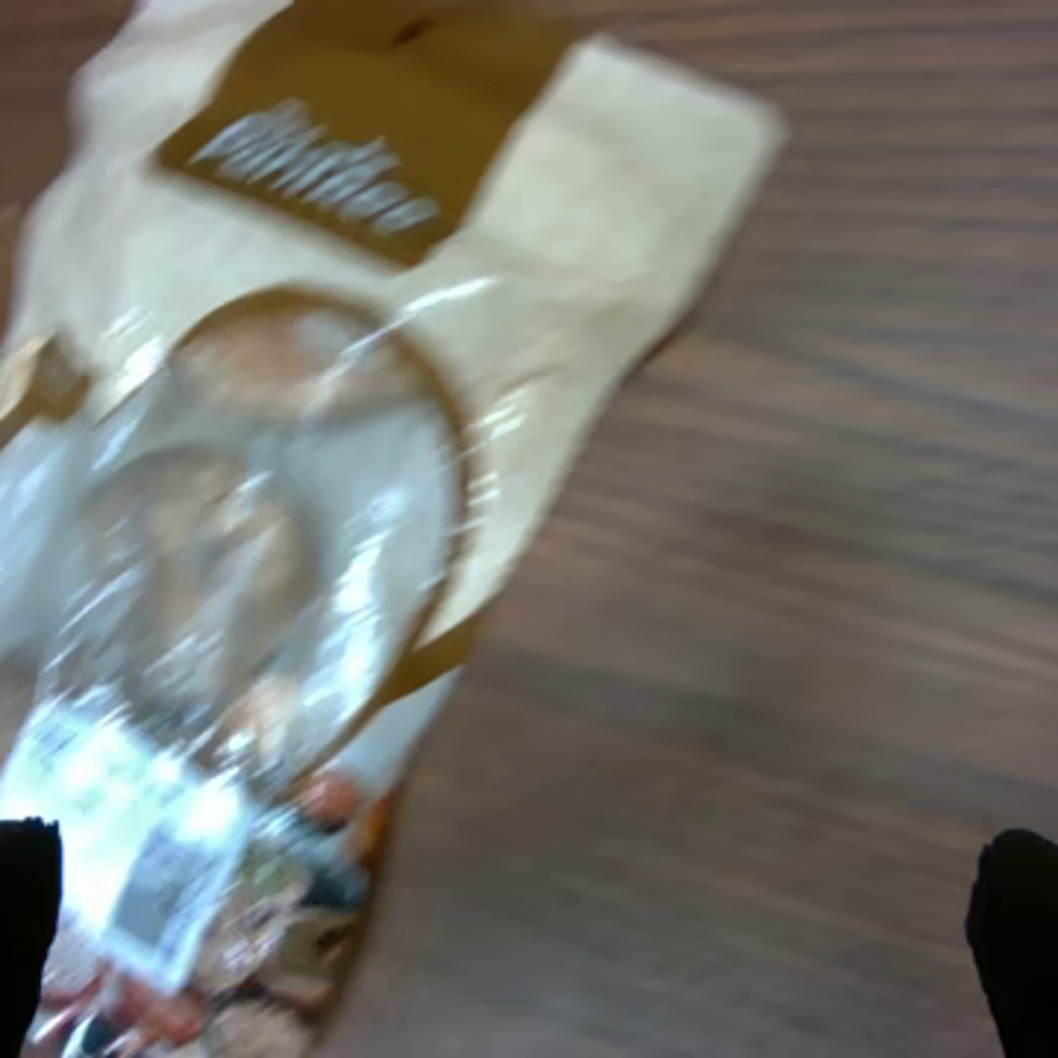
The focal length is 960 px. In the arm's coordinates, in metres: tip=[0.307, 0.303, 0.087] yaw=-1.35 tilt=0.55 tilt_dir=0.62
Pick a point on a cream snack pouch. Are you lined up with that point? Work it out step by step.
Cream snack pouch: pixel (383, 218)
Going straight down, the gripper lands at: (634, 738)
Gap right in the picture: about -0.045 m
Gap up in the picture: about 0.099 m
Picture right, in the arm's axes = (cos(yaw), sin(yaw)) = (cos(-1.35), sin(-1.35)) = (0.219, -0.976)
Picture up, in the arm's axes = (-sin(yaw), cos(yaw)) = (0.976, 0.219)
Move = gap right * picture right + gap up * picture up = -0.045 * (0.219, -0.976) + 0.099 * (0.976, 0.219) = (0.087, 0.066) m
New position = tip + move = (0.307, 0.303) + (0.087, 0.066) = (0.394, 0.369) m
Length of the move = sqrt(0.087^2 + 0.066^2) = 0.109 m
Lined up (within 0.02 m)? 0.109 >= 0.02, so no
